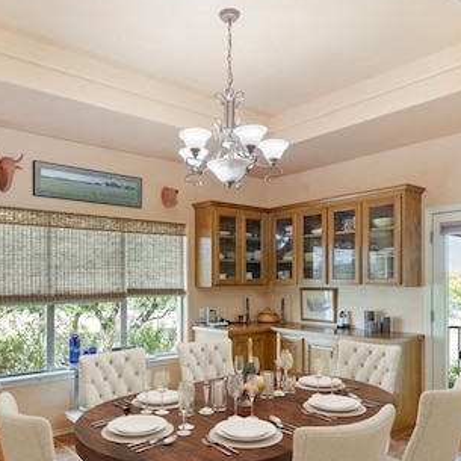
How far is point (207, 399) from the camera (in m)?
2.40
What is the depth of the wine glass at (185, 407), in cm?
203.9
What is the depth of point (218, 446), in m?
1.84
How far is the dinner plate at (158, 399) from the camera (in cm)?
244.5
